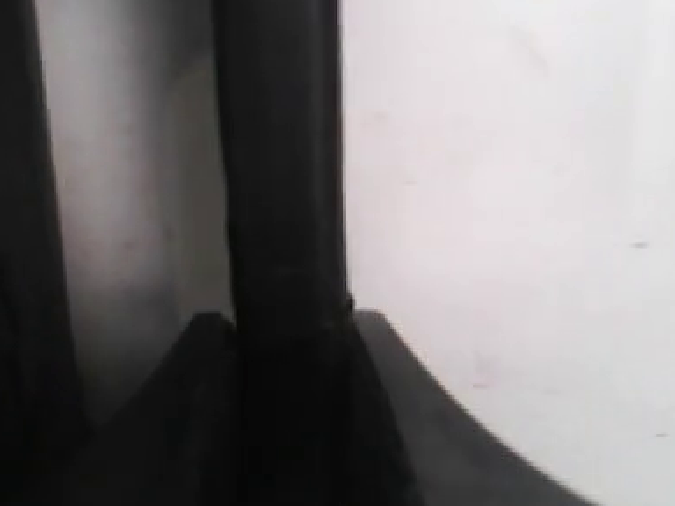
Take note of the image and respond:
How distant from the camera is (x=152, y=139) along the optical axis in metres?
0.131

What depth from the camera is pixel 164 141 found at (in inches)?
5.17

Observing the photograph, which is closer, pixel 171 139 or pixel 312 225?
pixel 312 225

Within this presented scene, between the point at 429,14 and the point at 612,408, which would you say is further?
the point at 612,408

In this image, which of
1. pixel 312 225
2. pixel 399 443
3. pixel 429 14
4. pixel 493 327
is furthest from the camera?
pixel 493 327

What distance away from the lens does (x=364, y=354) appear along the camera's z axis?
0.107 meters

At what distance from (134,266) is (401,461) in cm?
7.2

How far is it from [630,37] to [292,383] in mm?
75

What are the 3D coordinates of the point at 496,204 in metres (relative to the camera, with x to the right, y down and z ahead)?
(0.026, -0.008, 0.143)

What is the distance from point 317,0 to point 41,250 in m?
0.056

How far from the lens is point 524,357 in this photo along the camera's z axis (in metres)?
0.155

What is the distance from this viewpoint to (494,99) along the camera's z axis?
5.32 inches

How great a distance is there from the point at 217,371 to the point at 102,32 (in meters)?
0.056

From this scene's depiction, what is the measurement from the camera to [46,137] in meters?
0.126

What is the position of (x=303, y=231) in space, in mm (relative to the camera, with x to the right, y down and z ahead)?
(-4, -3, 107)

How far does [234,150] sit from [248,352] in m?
0.025

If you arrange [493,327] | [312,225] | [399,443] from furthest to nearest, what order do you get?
1. [493,327]
2. [312,225]
3. [399,443]

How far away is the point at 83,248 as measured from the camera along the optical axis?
13.7 centimetres

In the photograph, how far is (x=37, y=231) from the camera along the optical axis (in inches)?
4.84

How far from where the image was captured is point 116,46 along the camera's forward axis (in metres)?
0.124

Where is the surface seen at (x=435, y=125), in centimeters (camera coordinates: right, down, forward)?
(1.5, -2.0, 13.6)
